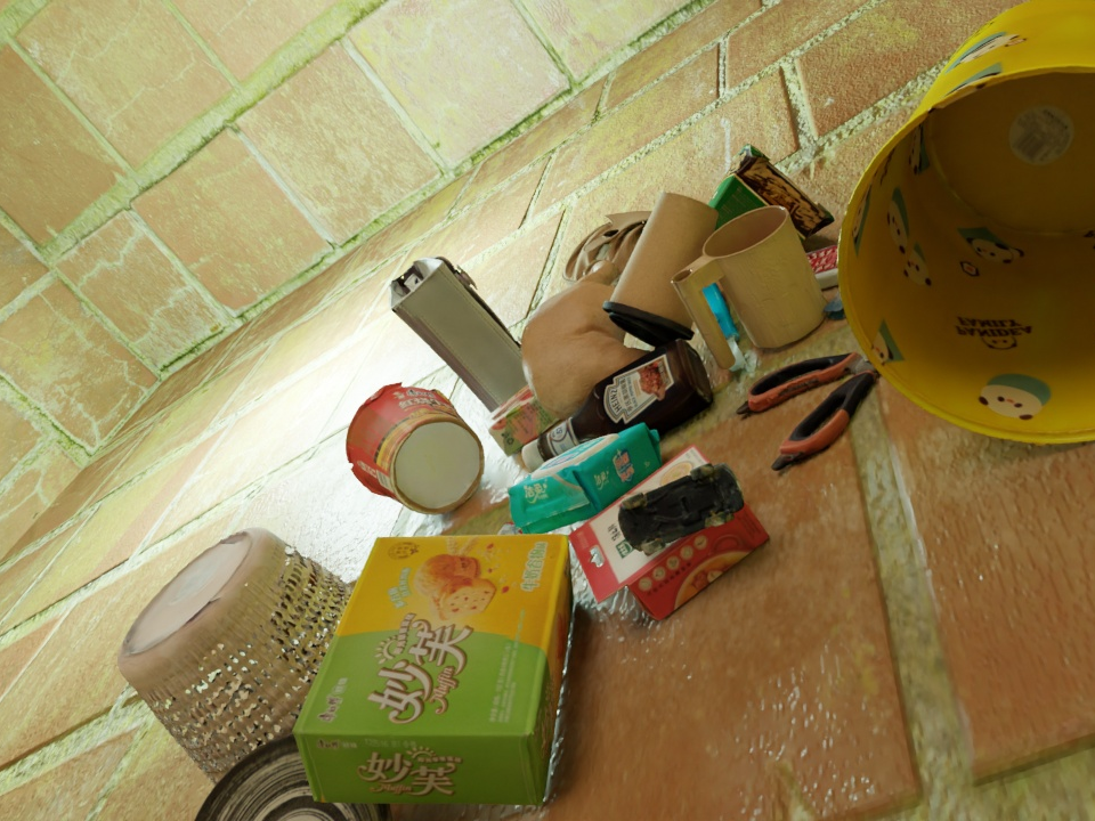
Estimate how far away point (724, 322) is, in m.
1.049
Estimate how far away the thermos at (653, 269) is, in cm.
101.2
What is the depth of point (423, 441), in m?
1.091
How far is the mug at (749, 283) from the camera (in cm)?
95.3
